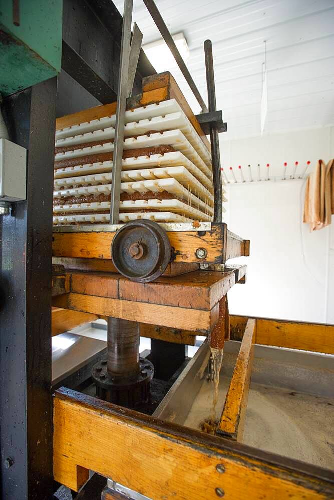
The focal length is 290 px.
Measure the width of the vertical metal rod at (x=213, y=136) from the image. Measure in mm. The vertical metal rod at (x=213, y=136): about 35 millimeters.
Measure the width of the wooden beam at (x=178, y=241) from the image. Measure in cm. Something like 11.4 centimeters.
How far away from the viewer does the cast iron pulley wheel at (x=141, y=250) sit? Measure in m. Approximately 0.922 meters.
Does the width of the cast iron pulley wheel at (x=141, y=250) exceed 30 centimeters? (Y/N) N.
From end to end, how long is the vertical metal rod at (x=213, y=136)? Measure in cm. I'd put the vertical metal rod at (x=213, y=136) at 85.3 centimeters.
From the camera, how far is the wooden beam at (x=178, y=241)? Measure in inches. About 40.0 inches.
